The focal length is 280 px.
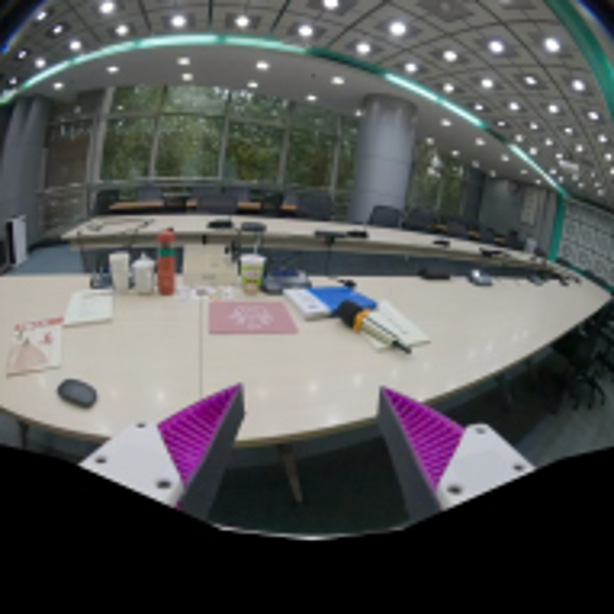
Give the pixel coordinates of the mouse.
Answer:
(78,393)

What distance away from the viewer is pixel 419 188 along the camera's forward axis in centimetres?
674.4

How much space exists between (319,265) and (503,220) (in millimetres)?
8848

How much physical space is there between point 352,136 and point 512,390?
609.6 cm

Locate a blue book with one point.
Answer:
(342, 300)

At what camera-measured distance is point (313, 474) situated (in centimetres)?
116.0

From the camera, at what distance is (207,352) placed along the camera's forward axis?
2.223 feet

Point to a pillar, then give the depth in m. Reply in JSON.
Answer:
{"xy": [380, 159], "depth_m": 4.034}

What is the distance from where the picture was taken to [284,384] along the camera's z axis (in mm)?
614

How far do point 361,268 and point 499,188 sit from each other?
855.0 centimetres

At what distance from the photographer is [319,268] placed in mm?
3104

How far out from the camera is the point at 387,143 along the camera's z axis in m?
3.900

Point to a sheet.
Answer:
(30, 345)

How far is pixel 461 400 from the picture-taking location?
5.571 ft

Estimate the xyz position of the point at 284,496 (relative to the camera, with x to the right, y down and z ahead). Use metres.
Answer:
(-0.102, 0.841, 1.025)

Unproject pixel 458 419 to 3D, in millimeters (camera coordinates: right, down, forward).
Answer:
(965, 748, 1521)

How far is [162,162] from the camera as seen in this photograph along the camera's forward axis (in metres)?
4.328

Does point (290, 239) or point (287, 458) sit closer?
point (287, 458)

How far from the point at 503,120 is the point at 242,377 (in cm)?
573.4

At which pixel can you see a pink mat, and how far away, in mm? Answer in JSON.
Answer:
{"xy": [252, 316], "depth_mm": 880}

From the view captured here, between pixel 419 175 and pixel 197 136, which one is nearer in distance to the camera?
pixel 197 136

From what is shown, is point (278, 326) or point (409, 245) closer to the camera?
point (278, 326)
